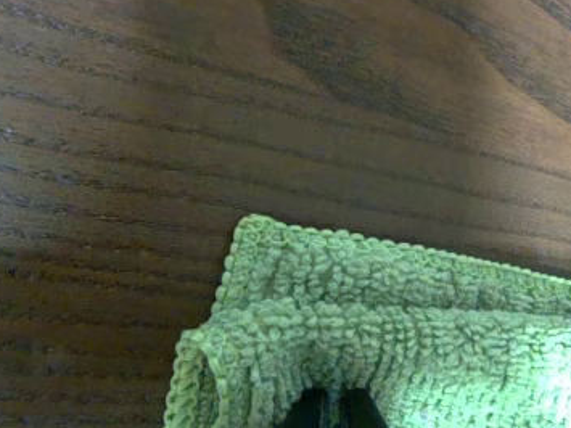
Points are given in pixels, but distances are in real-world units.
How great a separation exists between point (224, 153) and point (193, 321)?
28 mm

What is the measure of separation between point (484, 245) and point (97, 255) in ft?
0.254

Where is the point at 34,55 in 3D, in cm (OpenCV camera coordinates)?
(-3.4, -2.1, 7.4)

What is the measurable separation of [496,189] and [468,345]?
0.113 feet

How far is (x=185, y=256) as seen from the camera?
86 mm

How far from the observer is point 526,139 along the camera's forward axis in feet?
0.362

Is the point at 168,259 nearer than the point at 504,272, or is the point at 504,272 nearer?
the point at 168,259

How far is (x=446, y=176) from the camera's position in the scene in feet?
0.339

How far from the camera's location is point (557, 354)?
103mm

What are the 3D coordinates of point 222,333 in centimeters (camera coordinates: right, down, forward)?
(-1.0, 1.9, 8.2)

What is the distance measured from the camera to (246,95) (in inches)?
3.38

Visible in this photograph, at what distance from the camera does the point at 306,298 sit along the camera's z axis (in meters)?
0.092

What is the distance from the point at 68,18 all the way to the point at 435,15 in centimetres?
6.3

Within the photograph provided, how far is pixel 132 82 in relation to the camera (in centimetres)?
7.9

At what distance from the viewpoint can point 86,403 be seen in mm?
84

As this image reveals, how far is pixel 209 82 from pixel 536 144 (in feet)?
0.240

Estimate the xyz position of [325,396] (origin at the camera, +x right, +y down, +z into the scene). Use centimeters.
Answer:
(0.7, 3.2, 9.0)

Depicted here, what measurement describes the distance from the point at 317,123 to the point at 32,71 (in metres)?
0.043

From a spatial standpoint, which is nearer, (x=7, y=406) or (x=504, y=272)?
(x=7, y=406)

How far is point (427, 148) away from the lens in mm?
101
